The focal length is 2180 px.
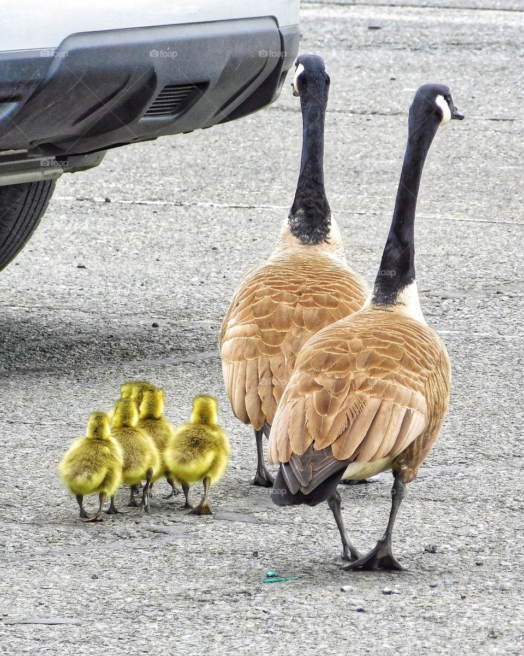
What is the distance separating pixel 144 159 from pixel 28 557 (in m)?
12.6

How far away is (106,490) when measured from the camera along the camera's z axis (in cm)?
755

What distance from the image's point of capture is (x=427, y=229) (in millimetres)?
15672

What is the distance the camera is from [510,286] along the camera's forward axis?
43.4 ft

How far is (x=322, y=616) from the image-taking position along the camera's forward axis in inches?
245

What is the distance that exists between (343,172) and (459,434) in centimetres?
967

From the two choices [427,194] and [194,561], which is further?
[427,194]

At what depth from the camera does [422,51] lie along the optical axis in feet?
91.9

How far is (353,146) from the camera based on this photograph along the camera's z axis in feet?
67.0

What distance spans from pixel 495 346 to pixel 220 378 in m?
1.65

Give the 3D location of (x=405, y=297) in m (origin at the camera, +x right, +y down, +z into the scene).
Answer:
(0.52, -0.11, 7.93)

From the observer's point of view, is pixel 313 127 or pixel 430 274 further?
pixel 430 274

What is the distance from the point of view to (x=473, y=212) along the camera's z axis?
1655 centimetres

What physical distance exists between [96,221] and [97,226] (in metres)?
0.22

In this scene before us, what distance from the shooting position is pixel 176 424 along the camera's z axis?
9352 millimetres

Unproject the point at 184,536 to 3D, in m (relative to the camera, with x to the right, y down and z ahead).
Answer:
(-0.26, 0.71, 7.42)

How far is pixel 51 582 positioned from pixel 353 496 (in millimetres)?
1900

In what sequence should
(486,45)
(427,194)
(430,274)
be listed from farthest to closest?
1. (486,45)
2. (427,194)
3. (430,274)

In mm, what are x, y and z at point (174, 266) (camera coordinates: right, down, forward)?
(-565, -396, 14055)

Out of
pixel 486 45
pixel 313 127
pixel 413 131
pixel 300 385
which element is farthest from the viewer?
pixel 486 45

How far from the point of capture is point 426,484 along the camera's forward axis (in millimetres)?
8375

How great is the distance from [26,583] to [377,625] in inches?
45.7
